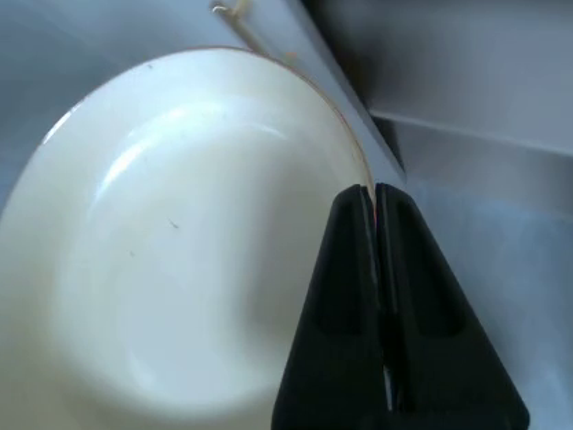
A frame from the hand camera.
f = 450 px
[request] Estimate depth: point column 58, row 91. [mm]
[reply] Depth: 712 millimeters.
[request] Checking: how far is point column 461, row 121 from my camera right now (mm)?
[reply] 530 millimeters, roughly.
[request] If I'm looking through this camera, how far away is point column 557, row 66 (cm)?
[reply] The camera is 48.6 centimeters from point column 557, row 66.
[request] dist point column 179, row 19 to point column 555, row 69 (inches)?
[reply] That's roughly 16.7 inches.
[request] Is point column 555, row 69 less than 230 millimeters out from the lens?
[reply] Nope.
